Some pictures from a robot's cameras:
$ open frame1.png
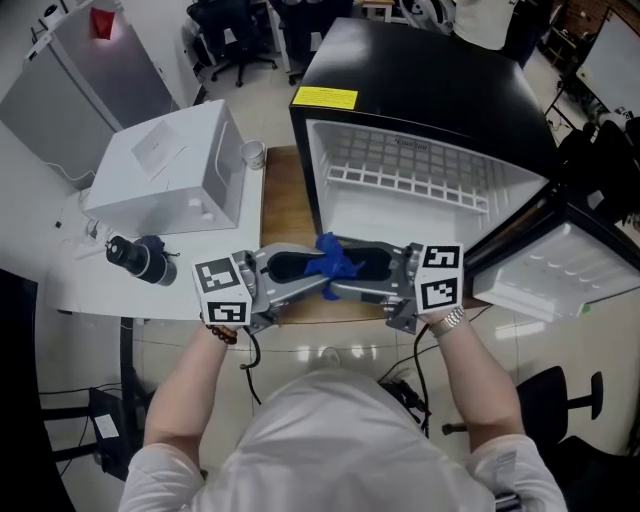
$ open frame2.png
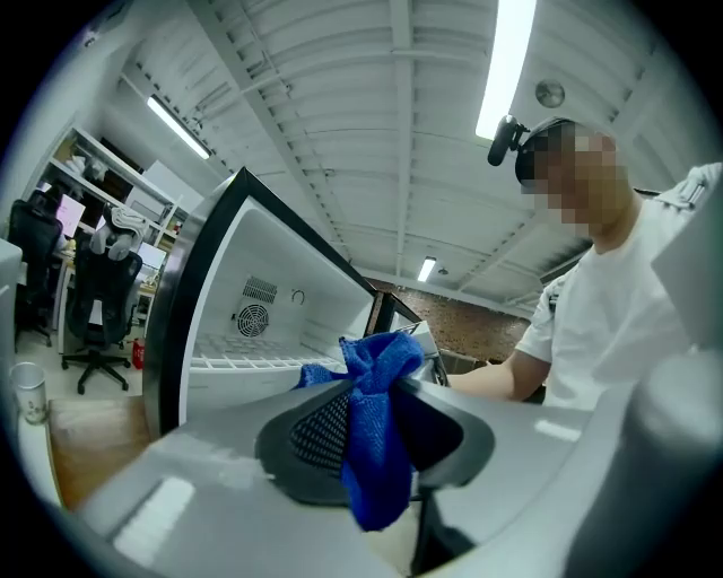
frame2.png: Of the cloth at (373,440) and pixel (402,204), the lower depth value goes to the cloth at (373,440).
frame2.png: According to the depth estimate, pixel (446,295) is 4.06 meters from the camera.
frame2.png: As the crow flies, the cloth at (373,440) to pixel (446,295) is 4.44 meters.
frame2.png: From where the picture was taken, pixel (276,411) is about 0.06 meters away.
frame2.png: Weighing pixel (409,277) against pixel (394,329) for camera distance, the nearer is pixel (394,329).
